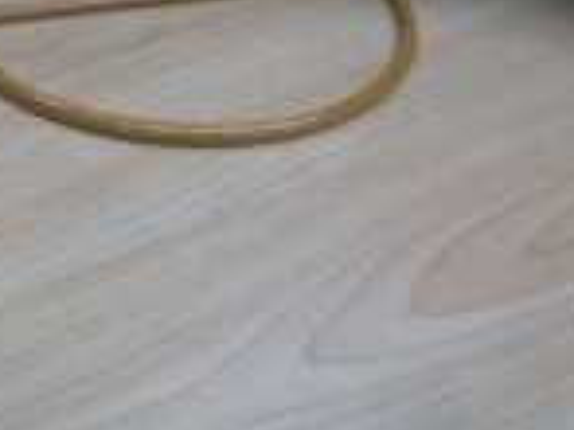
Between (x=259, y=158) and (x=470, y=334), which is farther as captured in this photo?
(x=259, y=158)

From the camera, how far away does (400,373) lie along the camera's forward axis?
0.185m

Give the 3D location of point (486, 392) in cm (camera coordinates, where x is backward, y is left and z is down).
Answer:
(-18.5, -3.8, 3.5)

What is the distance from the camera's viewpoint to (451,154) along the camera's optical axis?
0.797 ft

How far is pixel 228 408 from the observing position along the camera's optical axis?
170mm

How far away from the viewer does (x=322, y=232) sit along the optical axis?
21.1cm

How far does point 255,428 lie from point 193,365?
18 millimetres

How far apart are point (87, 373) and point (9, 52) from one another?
11.9 cm

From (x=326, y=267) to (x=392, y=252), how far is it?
1.8 cm

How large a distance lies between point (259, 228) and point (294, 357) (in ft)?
0.123

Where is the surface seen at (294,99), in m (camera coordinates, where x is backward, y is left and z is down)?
(-0.250, -0.002, -0.034)

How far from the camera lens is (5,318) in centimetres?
17.4

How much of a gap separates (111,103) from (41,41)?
3.9 centimetres

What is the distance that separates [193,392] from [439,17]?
18.0cm

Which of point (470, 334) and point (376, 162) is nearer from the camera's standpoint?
point (470, 334)

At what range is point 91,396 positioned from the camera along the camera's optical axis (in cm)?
16.5

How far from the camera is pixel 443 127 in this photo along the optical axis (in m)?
0.252

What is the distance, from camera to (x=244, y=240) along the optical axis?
0.205 m

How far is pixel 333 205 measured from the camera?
219 millimetres

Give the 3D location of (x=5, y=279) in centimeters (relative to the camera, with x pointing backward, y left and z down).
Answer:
(-18.2, 6.2, 1.5)
